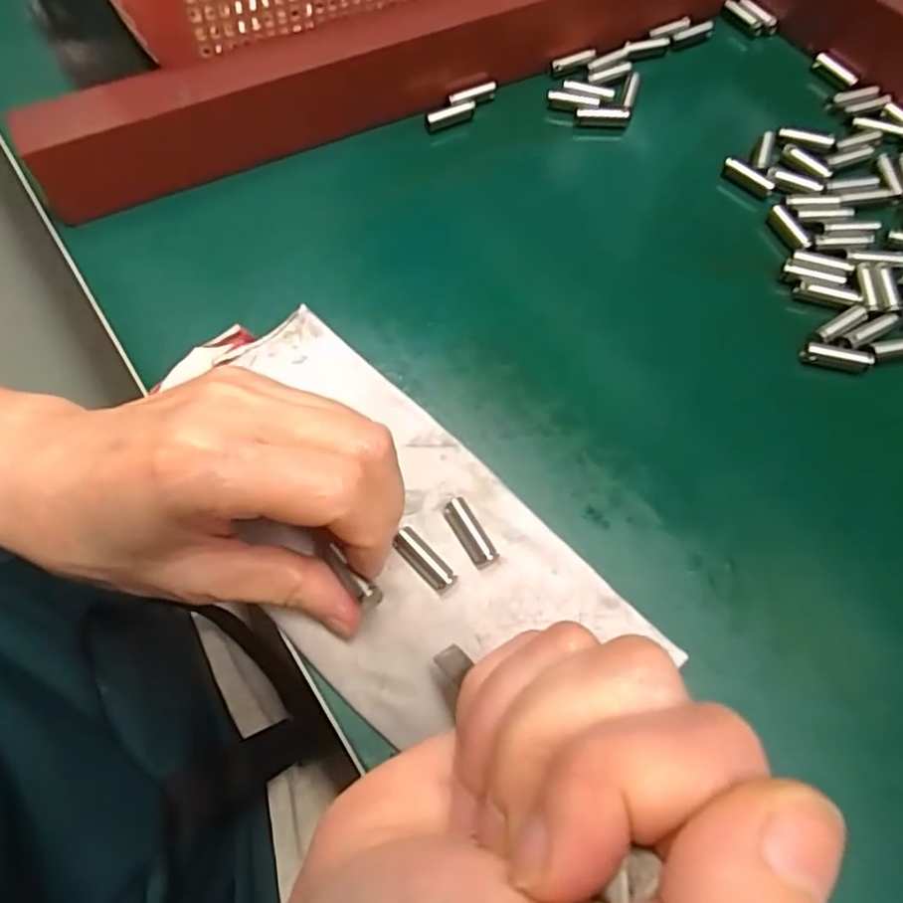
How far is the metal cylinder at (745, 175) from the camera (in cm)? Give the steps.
Opposite edges: (723, 162), (773, 193)
Physical size ~ 2.7 cm
Size in the image = sqrt((773 - 723)**2 + (193 - 162)**2) = 59 px
Focal length ~ 630 px
Depth = focal length * physical size / size in the image = 630 * 2.7 / 59 = 28.8 cm
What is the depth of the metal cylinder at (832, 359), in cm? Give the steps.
Opposite edges: (801, 351), (873, 365)
Physical size ~ 2.9 cm
Size in the image = sqrt((873 - 801)**2 + (365 - 351)**2) = 73 px
Depth = focal length * physical size / size in the image = 630 * 2.9 / 73 = 25.0 cm
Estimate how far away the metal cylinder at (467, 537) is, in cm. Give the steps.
Opposite edges: (449, 500), (490, 564)
Physical size ~ 2.6 cm
Size in the image = sqrt((490 - 449)**2 + (564 - 500)**2) = 76 px
Depth = focal length * physical size / size in the image = 630 * 2.6 / 76 = 21.6 cm
